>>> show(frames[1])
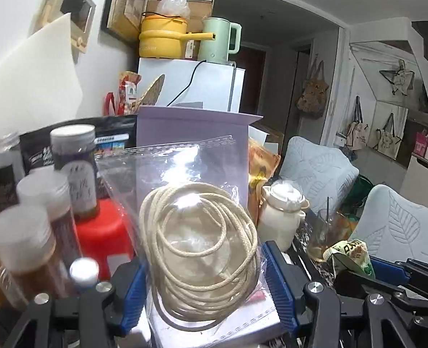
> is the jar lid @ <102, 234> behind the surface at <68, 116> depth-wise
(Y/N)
N
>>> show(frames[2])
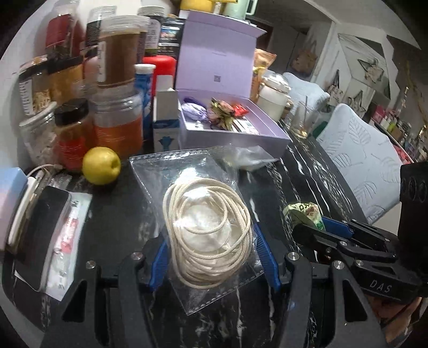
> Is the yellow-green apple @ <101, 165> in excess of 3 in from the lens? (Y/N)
Y
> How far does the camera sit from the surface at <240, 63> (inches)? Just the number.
15.2
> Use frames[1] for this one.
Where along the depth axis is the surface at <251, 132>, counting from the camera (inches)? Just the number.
37.8
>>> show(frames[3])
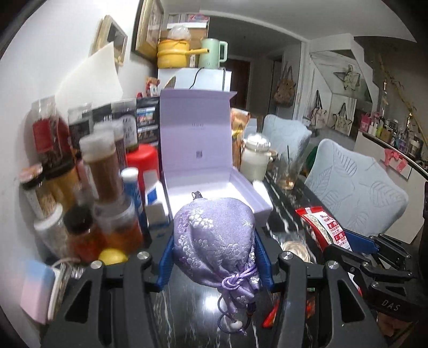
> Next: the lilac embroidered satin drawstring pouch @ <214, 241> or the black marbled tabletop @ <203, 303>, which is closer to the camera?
lilac embroidered satin drawstring pouch
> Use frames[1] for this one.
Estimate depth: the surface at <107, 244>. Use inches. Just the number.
9.8
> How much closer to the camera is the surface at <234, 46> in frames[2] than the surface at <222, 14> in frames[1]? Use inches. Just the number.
74.6
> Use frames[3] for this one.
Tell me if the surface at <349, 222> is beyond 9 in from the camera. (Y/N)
Y
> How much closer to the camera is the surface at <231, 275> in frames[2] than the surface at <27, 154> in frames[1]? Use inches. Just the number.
5.4
